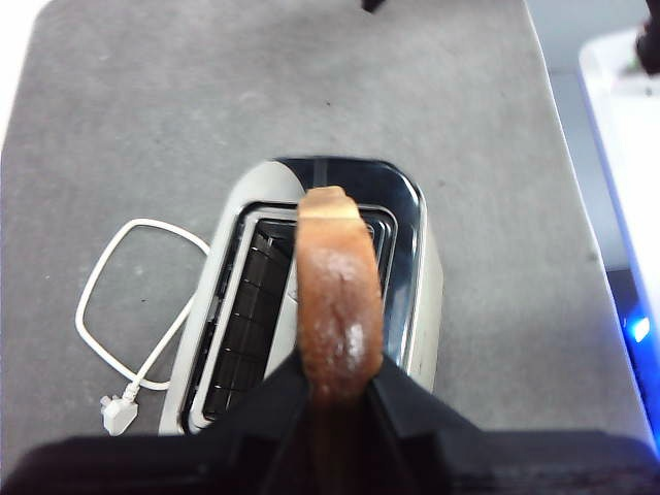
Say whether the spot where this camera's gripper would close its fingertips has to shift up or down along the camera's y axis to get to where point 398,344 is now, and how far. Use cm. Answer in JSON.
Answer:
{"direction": "down", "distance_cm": 2.8}

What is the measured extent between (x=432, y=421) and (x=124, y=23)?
85.6 cm

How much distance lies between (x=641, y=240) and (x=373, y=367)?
0.440 metres

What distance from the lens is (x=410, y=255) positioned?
0.297 m

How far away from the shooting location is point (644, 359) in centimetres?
40.0

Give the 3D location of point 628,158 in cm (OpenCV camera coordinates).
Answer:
(28.9, -8.9, 46.8)

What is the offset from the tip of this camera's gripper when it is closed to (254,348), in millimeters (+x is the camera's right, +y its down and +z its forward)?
(-64, 46, 232)

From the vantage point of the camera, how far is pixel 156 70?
2.277 ft

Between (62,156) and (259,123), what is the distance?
317 millimetres

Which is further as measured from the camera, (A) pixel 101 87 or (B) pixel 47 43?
(B) pixel 47 43

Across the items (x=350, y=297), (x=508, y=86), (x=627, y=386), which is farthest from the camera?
(x=508, y=86)

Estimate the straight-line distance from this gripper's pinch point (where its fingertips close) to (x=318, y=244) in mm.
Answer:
37

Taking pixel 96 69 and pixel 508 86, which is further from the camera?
pixel 96 69

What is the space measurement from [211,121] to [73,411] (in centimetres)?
39.4

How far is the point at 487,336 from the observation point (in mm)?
439

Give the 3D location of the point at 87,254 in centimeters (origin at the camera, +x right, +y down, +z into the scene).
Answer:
(-32.7, 0.8, 61.5)

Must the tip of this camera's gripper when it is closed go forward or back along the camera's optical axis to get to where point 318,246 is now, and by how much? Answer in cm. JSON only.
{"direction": "back", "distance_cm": 2.1}

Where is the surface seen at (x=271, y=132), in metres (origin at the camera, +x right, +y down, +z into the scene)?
(-0.084, -0.146, 0.592)

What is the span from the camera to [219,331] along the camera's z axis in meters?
0.320

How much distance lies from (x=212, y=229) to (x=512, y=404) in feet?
1.238

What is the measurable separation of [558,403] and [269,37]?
1.856ft

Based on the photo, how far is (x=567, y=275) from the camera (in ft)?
1.436

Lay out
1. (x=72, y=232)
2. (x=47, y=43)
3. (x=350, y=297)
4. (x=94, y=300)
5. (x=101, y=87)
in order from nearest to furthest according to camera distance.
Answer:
(x=350, y=297) → (x=94, y=300) → (x=72, y=232) → (x=101, y=87) → (x=47, y=43)

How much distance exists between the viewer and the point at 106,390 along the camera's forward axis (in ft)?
1.769

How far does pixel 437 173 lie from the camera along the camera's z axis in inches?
20.01

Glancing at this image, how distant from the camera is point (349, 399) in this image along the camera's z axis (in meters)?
0.099

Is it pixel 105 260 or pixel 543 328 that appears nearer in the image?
pixel 543 328
